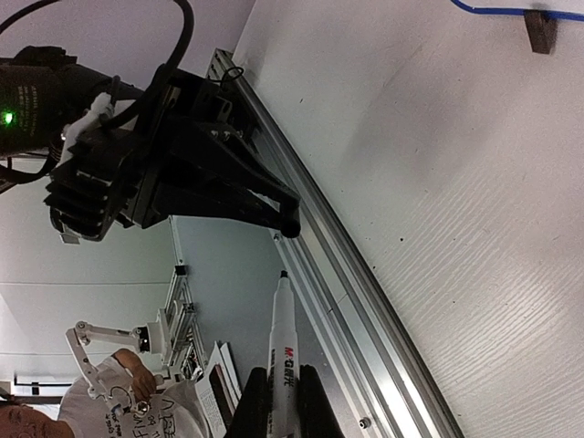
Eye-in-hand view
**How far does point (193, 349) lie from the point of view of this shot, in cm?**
Depth: 76.8 cm.

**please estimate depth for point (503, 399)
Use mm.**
Maybe 164 mm.

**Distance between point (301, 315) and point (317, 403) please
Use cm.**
It's about 29.3 cm.

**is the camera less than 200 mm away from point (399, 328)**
nope

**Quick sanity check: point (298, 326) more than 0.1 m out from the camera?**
yep

